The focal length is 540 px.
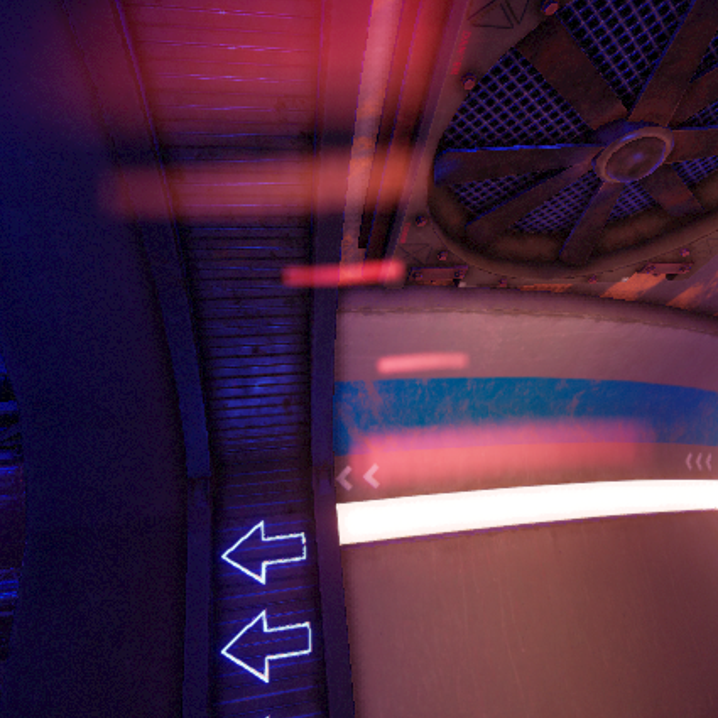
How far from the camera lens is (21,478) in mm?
33771

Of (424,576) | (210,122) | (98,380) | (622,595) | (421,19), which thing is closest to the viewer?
(421,19)

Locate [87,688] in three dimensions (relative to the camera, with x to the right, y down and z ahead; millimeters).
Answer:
(-4032, 4886, 8687)

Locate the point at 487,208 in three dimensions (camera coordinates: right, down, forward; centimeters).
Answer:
(189, -222, 768)

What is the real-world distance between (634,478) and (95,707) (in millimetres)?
11471

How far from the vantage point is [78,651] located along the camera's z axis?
29.1ft

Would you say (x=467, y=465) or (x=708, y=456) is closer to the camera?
(x=467, y=465)

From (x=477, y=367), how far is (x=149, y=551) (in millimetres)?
6626

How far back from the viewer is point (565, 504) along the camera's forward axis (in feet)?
40.7

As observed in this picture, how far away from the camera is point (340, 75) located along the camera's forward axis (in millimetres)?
5166

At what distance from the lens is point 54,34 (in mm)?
5378

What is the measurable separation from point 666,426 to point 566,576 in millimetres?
4835

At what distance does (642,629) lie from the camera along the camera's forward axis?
11392mm

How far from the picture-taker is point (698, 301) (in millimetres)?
11472

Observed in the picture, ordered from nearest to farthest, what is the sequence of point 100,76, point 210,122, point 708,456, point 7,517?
point 100,76, point 210,122, point 708,456, point 7,517

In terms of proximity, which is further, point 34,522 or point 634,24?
point 34,522

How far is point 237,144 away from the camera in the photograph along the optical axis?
6.16m

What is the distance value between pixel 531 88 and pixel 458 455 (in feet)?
23.8

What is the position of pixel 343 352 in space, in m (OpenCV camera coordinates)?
(-0.24, -0.15, 9.54)

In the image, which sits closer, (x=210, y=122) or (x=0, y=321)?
(x=210, y=122)

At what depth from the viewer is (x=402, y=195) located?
20.8 ft

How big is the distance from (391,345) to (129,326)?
4.30 m

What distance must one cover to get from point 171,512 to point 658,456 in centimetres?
1118
